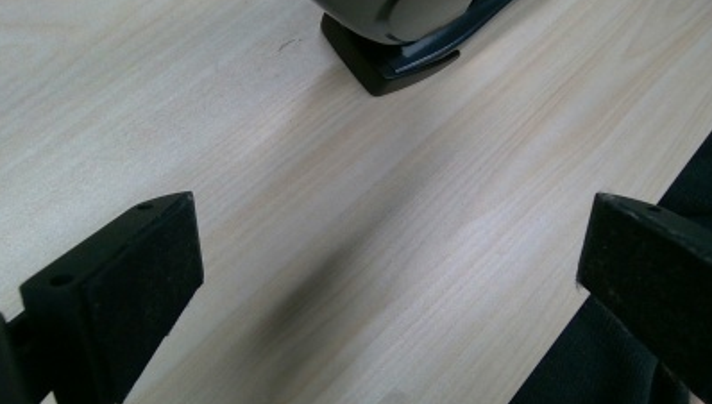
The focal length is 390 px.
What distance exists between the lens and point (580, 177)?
0.193m

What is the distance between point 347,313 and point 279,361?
3.1 cm

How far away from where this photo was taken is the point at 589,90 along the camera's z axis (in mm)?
206

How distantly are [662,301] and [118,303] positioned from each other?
98 mm

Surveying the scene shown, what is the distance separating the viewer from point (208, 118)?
6.29 inches

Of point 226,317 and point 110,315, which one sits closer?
point 110,315

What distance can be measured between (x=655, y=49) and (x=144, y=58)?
271mm

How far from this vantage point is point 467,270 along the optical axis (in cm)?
17.0

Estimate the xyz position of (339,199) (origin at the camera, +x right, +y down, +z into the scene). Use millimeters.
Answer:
(-7, -1, 164)

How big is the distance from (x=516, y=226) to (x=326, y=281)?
92 millimetres

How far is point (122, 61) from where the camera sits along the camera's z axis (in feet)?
0.517

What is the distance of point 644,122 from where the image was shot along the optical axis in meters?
0.209

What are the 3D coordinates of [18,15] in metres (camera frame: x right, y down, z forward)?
(-0.131, -0.072, 0.153)

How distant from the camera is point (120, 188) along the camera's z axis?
14.7 centimetres

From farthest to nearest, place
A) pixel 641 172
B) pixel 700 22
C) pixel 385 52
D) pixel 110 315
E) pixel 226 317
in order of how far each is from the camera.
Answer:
pixel 700 22, pixel 641 172, pixel 385 52, pixel 226 317, pixel 110 315

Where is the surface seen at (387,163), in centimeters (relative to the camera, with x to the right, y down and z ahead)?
(1.4, -1.7, 17.2)

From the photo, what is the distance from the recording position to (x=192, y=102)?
0.524 feet

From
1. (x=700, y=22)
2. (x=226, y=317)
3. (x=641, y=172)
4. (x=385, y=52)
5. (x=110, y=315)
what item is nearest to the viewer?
(x=110, y=315)

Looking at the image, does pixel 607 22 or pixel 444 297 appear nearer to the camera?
pixel 444 297

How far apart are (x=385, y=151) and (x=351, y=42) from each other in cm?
4.9

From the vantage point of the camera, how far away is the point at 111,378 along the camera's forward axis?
0.205ft

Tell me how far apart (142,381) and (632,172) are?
0.243 meters

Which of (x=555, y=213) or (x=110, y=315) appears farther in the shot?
(x=555, y=213)
